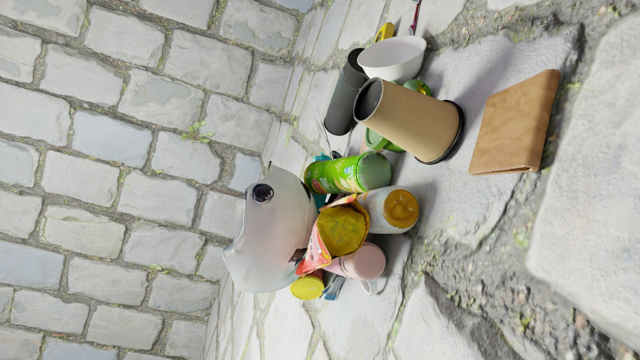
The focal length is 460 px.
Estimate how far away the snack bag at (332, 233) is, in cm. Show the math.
Edges: (296, 271), (367, 233)
Physical span parallel to the image plane ≈ 12.7 cm
Apparent span = √((367 - 296)² + (271 - 233)²) = 81 px
Distance from the camera = focal length · physical span / apparent span = 460 · 12.7 / 81 = 72.1 cm
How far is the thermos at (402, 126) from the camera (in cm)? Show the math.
Edges: (353, 105), (460, 140)
Physical span parallel to the image plane ≈ 14.9 cm
Apparent span = √((460 - 353)² + (140 - 105)²) = 113 px
Distance from the camera = focal length · physical span / apparent span = 460 · 14.9 / 113 = 60.7 cm
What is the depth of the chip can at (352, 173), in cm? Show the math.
Edges: (304, 183), (391, 167)
Physical span parallel to the image plane ≈ 16.4 cm
Apparent span = √((391 - 304)² + (183 - 167)²) = 88 px
Distance from the camera = focal length · physical span / apparent span = 460 · 16.4 / 88 = 85.7 cm
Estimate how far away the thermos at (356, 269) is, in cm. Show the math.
Edges: (323, 267), (378, 291)
Physical span parallel to the image plane ≈ 10.0 cm
Apparent span = √((378 - 323)² + (291 - 267)²) = 60 px
Distance from the camera = focal length · physical span / apparent span = 460 · 10.0 / 60 = 76.7 cm
